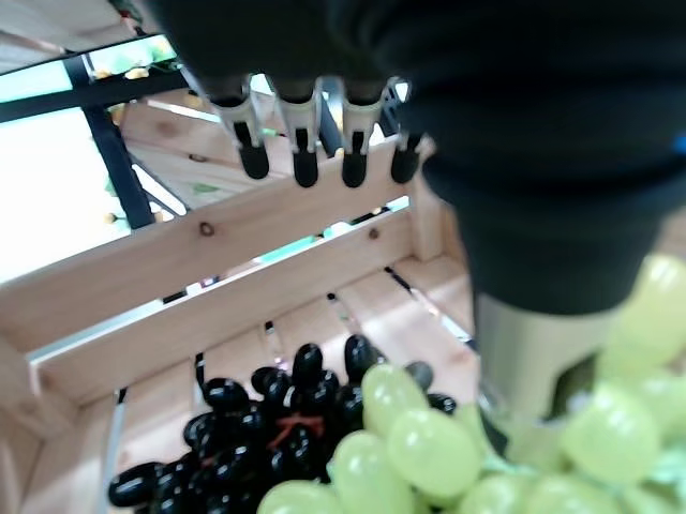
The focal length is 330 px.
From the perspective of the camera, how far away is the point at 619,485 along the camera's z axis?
0.10 metres

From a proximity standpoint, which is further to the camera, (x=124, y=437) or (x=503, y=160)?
(x=124, y=437)

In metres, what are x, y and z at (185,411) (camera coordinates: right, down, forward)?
(-0.124, 0.102, 0.254)

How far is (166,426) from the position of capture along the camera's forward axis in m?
0.25

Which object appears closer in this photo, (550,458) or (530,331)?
(530,331)

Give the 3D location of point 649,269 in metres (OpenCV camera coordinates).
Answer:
(0.132, -0.003, 0.148)

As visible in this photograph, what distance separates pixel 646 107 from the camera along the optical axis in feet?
0.14

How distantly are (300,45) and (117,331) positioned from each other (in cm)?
28.4

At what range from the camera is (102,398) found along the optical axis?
282mm

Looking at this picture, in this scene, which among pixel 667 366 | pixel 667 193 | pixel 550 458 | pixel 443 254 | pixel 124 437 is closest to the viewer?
pixel 667 193

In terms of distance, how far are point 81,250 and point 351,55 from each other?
26.9cm

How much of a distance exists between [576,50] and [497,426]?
3.05 inches

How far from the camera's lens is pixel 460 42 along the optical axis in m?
0.04

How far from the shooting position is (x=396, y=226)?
0.33 metres

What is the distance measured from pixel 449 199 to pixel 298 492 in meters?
0.11

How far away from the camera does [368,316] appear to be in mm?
295

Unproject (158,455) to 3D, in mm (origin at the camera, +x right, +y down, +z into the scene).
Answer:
(-131, 122, 229)

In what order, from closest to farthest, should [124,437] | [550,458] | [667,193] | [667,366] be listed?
[667,193]
[550,458]
[667,366]
[124,437]

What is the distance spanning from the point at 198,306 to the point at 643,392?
0.29 metres

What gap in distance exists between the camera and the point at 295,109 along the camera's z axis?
6.40 inches

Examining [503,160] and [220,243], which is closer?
[503,160]

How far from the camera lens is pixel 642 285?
146 millimetres
